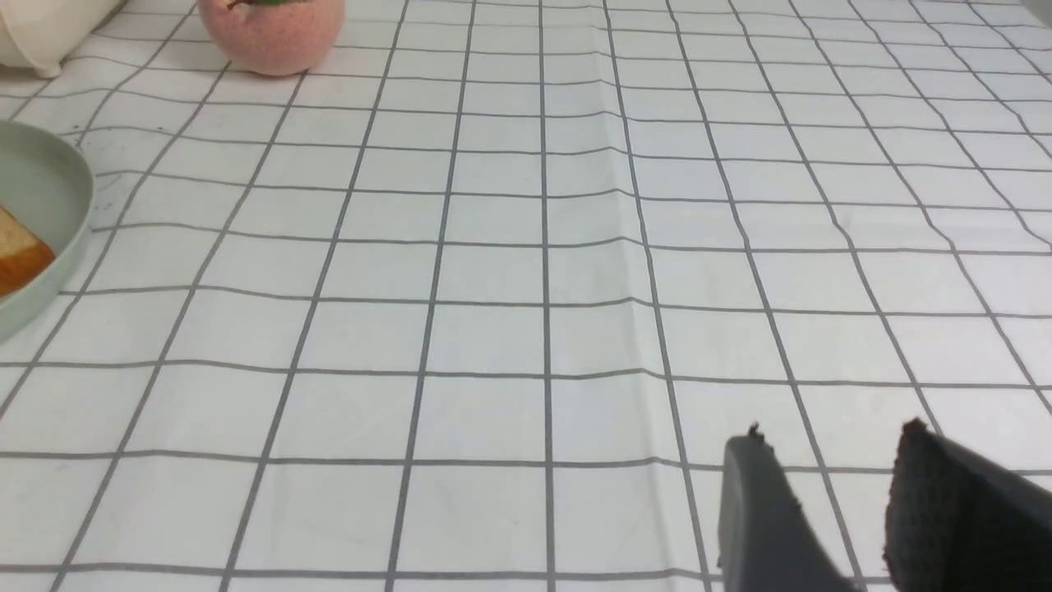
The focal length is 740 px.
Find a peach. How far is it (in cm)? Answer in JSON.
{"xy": [275, 38], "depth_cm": 40.0}
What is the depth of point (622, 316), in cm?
30.0
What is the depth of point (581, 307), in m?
0.30
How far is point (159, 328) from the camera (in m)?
0.29
